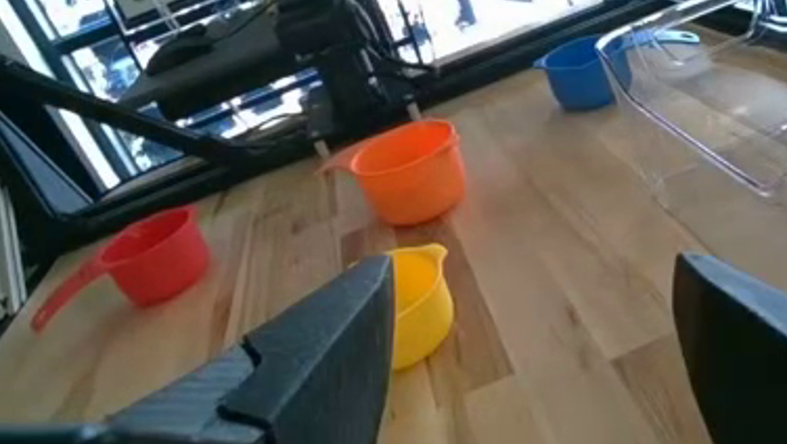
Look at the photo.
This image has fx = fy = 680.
If this scene were split into depth-ordered layers for compositing, would the layer for the yellow cup @ x=425, y=306 sit above the layer for the orange cup @ x=419, y=143? yes
Reading the photo as a north-up map, which of the yellow cup @ x=425, y=306 or the orange cup @ x=419, y=143 would you reach first when walking in from its northern edge? the orange cup
For the orange cup @ x=419, y=143 to stay on its side of the gripper but get farther away, must it move right or left in the camera's view? left
